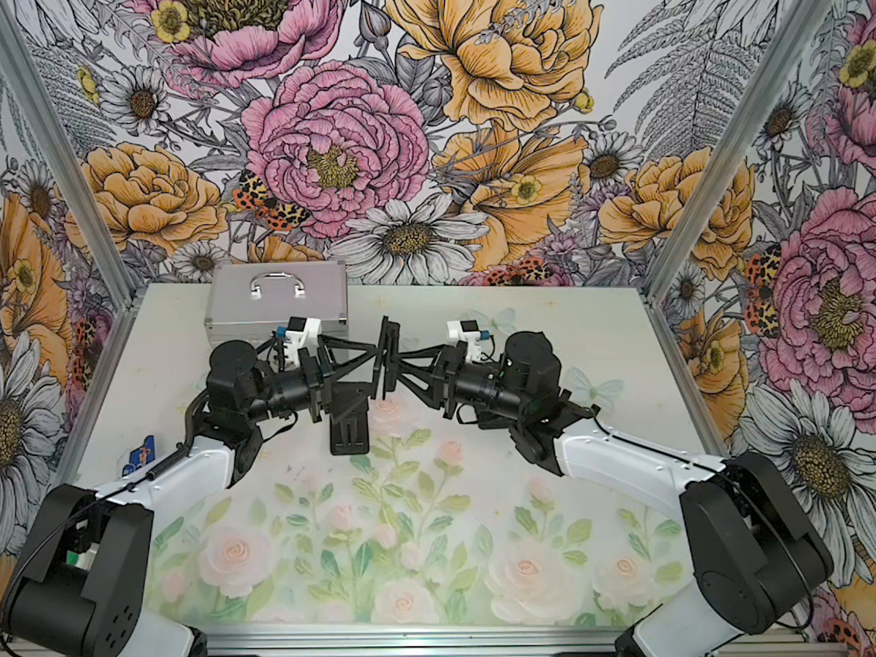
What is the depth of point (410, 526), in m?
0.899
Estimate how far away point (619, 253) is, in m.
1.218
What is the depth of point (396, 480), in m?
0.954
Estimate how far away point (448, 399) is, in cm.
75.7
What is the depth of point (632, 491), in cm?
57.0
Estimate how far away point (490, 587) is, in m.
0.842
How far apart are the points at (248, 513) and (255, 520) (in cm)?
1.9
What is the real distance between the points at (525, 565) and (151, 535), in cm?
60.3
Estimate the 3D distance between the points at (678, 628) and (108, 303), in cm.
117.2
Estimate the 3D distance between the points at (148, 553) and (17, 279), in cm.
63.2
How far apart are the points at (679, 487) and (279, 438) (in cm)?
48.5
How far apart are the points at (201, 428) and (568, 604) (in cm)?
59.3
